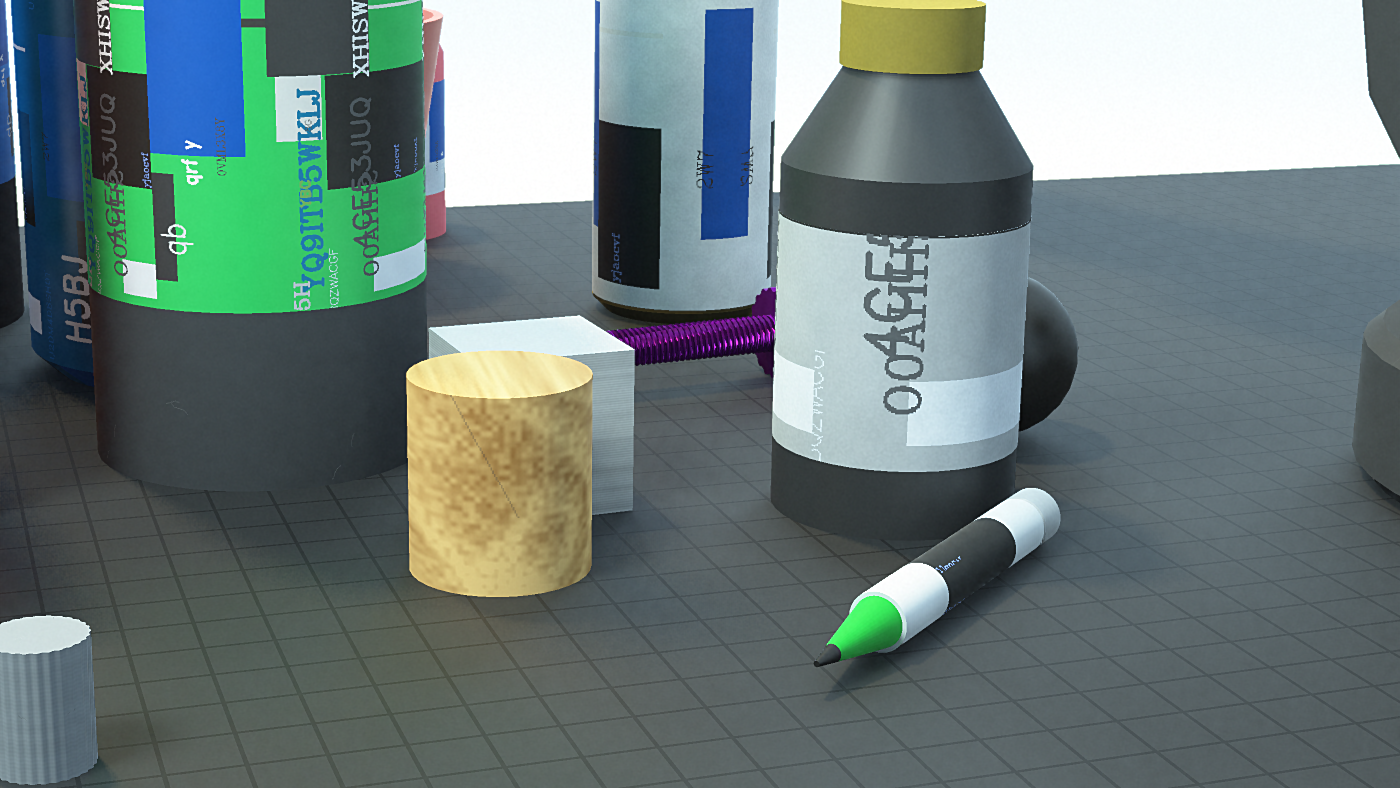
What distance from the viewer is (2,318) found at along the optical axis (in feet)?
2.06

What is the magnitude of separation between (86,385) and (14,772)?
0.24 m

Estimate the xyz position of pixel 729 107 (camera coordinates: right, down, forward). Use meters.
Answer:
(0.008, -0.080, 0.629)

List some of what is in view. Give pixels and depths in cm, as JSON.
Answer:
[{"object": "marker", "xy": [943, 576], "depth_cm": 41.8}, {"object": "cylinder", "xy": [499, 472], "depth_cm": 42.4}]

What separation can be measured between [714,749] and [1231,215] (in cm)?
51.5

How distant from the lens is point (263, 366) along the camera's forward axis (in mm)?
483

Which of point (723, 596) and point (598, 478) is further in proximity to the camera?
point (598, 478)

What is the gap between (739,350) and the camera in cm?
58.2

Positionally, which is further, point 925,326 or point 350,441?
point 350,441

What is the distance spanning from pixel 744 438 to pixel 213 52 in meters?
0.16

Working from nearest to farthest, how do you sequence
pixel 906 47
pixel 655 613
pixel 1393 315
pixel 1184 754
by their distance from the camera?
pixel 1184 754 < pixel 655 613 < pixel 906 47 < pixel 1393 315

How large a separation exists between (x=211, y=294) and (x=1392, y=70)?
259 millimetres

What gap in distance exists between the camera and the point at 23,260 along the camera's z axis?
0.71 m

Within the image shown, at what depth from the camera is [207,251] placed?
476 mm

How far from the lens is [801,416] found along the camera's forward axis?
0.47 m

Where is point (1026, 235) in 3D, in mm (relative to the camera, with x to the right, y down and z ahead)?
(68, -33, 467)

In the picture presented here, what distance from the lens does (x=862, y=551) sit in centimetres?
46.0

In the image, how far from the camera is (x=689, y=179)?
63.1 cm
